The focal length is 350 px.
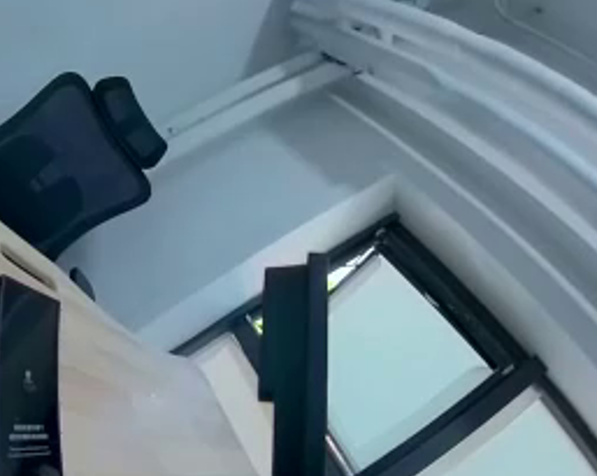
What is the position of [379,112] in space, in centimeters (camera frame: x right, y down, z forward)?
(39.0, -61.8, 170.4)

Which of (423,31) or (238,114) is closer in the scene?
(423,31)

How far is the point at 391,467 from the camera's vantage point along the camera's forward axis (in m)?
0.97

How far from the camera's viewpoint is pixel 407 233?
1572 mm

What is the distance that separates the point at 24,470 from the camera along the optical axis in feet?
0.57

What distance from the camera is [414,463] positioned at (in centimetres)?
97.4

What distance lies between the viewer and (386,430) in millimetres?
1288

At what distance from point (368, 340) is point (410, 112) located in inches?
40.62

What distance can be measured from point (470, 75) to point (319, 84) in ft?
2.44

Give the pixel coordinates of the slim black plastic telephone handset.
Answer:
(293, 402)

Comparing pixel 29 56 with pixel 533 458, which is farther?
pixel 29 56

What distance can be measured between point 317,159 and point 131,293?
0.97 meters

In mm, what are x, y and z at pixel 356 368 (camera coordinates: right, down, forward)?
(265, 575, 1477)

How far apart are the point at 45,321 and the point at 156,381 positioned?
42.2 centimetres

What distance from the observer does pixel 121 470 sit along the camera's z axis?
1.064ft

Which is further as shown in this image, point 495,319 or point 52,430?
point 495,319

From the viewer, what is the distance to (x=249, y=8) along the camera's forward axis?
1713 millimetres

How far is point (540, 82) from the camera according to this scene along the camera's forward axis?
2.922 feet
